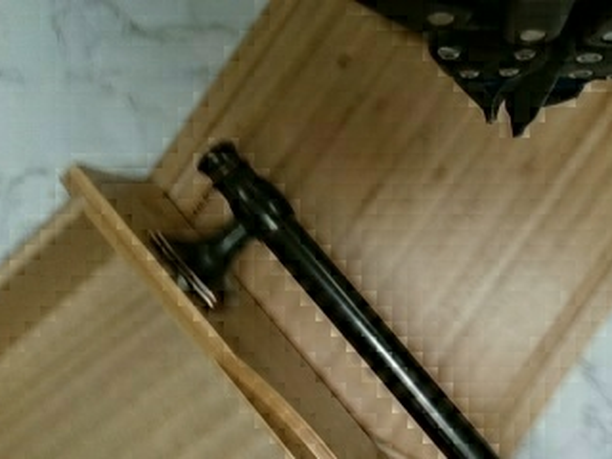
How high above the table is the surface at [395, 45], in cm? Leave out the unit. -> 1.7
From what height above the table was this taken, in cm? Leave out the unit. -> 40.6
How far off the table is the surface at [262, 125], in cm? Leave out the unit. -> 1.7
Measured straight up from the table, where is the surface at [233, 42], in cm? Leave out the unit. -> 0.0
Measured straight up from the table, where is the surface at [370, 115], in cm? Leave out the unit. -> 1.7
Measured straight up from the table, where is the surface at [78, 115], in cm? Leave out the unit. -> 0.0
